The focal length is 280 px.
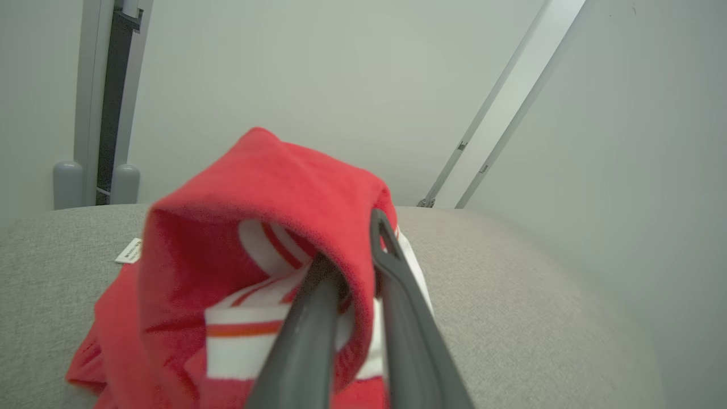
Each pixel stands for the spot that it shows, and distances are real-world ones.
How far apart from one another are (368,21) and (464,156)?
772mm

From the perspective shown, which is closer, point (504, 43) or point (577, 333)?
point (577, 333)

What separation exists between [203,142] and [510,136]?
1.080m

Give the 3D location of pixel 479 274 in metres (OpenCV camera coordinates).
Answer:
(0.174, 0.105, 0.404)

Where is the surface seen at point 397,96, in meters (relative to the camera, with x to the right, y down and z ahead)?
(0.107, -0.304, 0.791)

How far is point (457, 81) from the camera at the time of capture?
0.906m

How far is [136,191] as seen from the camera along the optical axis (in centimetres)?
51.8

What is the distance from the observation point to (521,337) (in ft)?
1.028

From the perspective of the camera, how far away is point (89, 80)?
0.394 meters

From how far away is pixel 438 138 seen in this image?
1041 millimetres

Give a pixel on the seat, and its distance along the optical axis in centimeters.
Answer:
(510, 295), 39.1 centimeters

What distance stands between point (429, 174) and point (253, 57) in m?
0.824

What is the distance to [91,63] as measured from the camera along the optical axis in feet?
1.264

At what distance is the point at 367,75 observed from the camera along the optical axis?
2.255 feet

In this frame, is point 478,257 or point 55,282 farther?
point 478,257

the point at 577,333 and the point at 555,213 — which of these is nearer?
the point at 577,333

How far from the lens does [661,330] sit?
24.76 inches

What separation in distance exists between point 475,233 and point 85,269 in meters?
0.573
